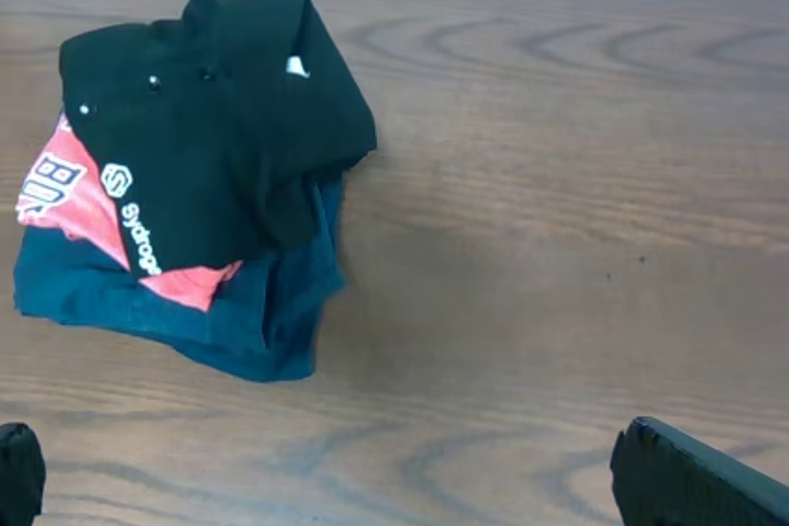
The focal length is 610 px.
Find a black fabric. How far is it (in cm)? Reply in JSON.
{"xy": [227, 132], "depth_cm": 43.3}
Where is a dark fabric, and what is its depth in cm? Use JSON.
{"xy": [253, 337], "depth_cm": 45.3}
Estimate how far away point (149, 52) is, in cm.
44.9
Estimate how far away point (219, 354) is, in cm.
51.3
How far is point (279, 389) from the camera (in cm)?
51.9
